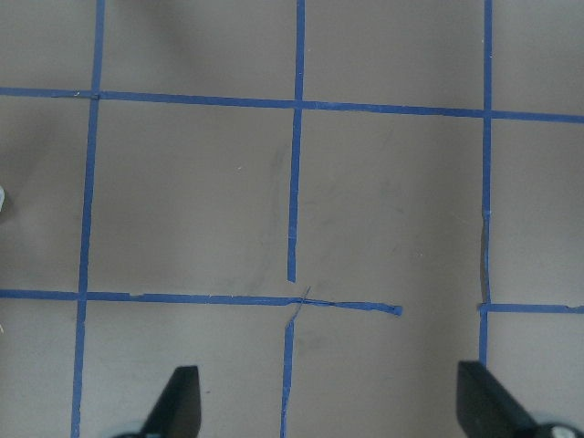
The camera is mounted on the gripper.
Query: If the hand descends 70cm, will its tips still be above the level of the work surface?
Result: no
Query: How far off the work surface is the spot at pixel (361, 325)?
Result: 0.0cm
